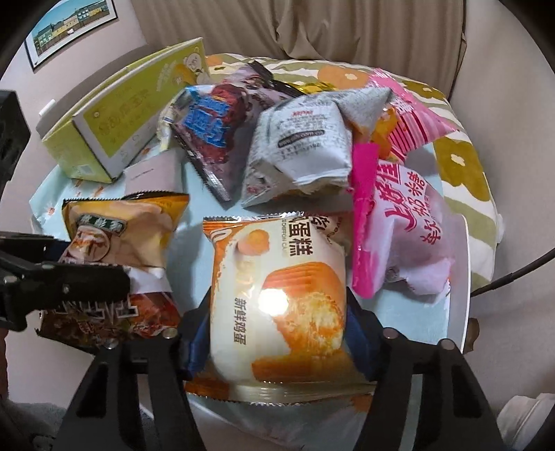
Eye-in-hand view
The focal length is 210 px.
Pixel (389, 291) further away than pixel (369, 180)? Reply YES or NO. YES
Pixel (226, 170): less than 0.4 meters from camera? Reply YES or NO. YES
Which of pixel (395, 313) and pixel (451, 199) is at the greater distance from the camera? The farther one is pixel (451, 199).
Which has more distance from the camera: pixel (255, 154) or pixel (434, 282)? That's pixel (255, 154).
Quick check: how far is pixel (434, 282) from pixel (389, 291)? approx 0.031 meters
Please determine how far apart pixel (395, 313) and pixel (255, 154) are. The distance is about 0.131 meters.
